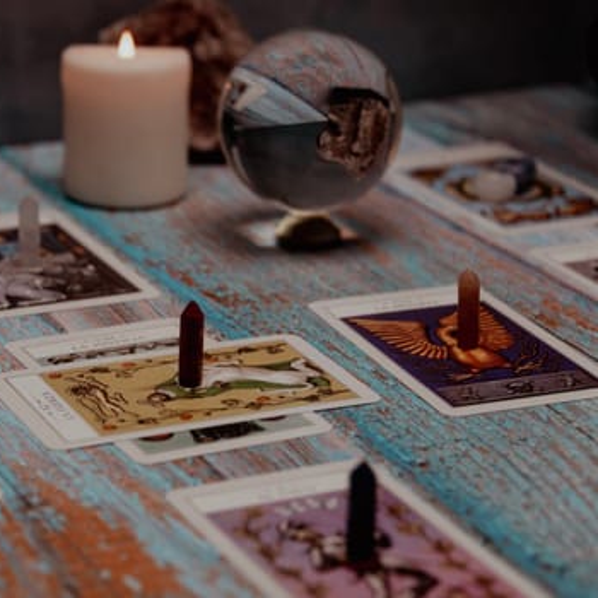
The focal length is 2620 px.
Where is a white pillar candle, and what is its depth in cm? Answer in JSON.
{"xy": [125, 123], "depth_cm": 103.6}
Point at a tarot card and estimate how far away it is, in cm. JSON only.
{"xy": [175, 405], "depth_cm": 87.2}
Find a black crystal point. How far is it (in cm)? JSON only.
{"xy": [361, 515], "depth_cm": 78.3}
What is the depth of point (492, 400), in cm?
88.3
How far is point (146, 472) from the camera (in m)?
0.83
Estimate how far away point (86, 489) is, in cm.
82.2
